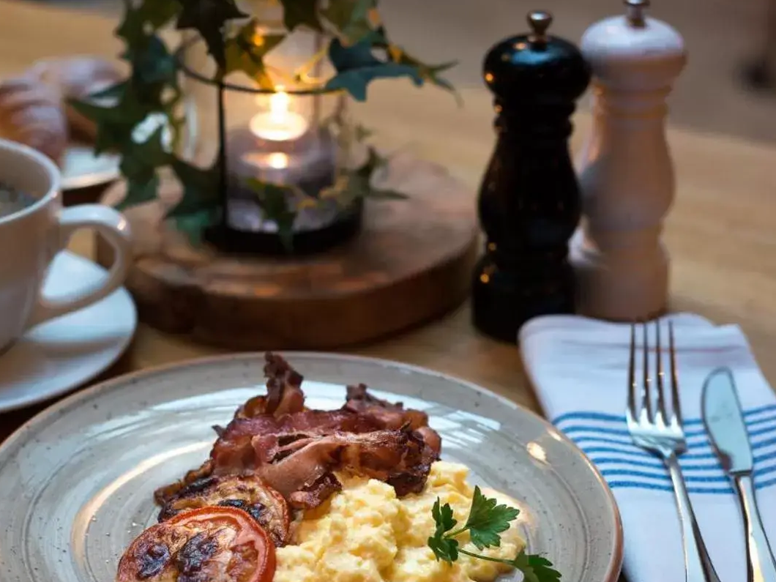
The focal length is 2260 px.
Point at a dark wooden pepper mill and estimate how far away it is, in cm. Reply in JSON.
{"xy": [530, 183], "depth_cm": 107.2}
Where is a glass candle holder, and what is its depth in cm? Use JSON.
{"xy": [274, 104], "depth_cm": 112.4}
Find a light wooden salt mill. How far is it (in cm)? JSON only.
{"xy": [627, 167], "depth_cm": 109.4}
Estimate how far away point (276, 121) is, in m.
1.127
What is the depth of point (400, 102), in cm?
135.7
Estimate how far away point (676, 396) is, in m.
1.022
